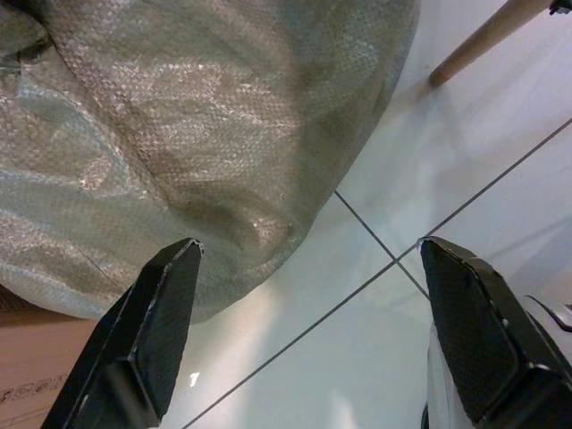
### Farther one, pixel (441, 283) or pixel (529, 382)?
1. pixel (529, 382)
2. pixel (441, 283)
2

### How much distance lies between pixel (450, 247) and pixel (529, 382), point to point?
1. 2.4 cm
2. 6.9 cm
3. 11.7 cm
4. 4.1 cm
4

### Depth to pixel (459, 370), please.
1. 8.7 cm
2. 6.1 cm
1

